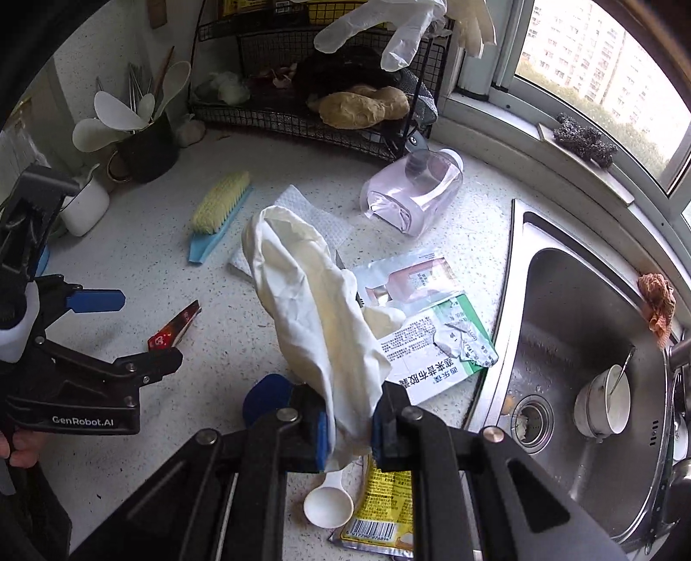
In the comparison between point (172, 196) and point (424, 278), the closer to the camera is point (424, 278).
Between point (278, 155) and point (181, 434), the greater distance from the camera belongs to point (278, 155).
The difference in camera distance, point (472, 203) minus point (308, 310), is 19 cm.
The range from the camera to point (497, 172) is 32 cm.
